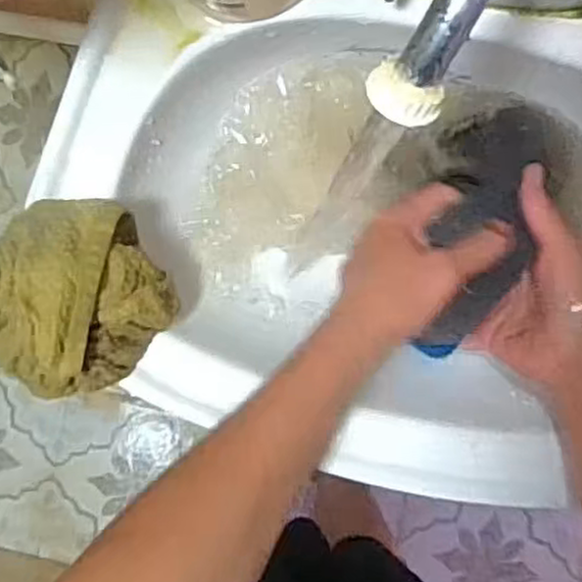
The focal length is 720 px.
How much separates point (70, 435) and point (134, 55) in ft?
3.023

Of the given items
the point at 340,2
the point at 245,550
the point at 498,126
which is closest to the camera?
the point at 245,550

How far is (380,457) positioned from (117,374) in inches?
6.79

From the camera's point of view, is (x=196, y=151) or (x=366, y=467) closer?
(x=366, y=467)

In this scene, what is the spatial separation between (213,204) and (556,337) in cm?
25.7

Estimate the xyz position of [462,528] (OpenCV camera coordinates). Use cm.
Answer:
(28.0, 38.0, 129.8)

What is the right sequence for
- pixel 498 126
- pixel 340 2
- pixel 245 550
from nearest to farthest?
pixel 245 550
pixel 340 2
pixel 498 126

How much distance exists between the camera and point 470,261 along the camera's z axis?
1.464 feet

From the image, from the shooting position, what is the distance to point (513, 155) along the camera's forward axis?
1.780 ft

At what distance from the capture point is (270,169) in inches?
21.93

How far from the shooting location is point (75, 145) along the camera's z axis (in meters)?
0.472

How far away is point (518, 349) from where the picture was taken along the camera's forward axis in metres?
0.493

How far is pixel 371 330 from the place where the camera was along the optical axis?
0.428m

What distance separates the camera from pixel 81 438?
1.247 m

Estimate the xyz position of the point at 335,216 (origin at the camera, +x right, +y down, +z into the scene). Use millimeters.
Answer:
(34, -61, 564)

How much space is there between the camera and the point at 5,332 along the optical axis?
43.5 cm

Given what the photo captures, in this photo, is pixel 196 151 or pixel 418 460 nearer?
pixel 418 460

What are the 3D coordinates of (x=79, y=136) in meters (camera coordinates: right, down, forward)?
(-0.145, -0.106, 0.471)

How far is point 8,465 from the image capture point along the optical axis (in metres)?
1.262

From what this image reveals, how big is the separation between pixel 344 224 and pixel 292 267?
0.053 meters

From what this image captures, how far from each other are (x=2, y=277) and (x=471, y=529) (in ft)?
3.475

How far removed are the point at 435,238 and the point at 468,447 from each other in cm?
13.3

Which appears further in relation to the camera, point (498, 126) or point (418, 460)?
point (498, 126)
